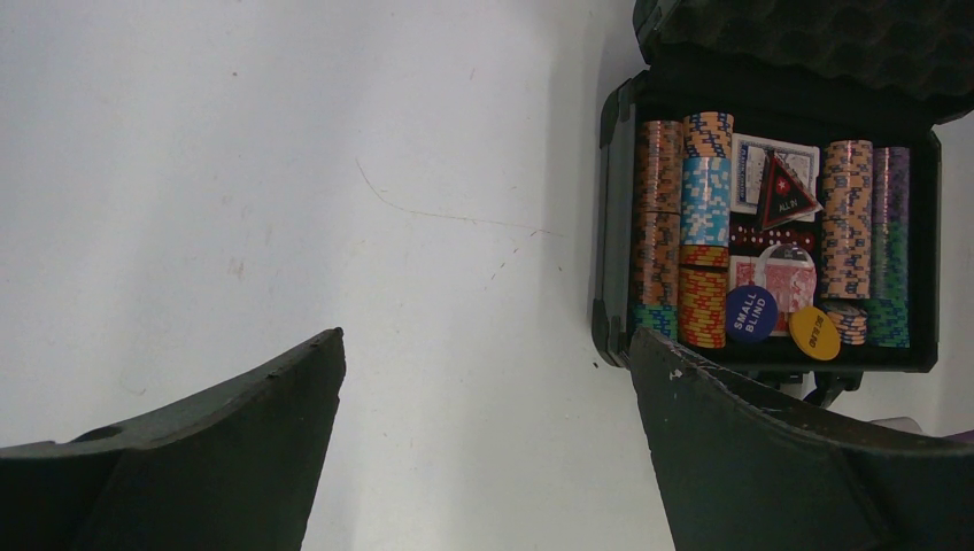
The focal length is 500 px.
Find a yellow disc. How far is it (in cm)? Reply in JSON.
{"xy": [810, 324], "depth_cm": 40.8}
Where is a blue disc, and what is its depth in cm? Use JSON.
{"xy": [752, 307], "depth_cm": 39.3}
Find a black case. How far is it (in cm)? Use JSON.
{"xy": [826, 71], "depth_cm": 38.3}
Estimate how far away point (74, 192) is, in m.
0.295
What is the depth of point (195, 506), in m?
0.074
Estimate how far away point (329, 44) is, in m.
0.340
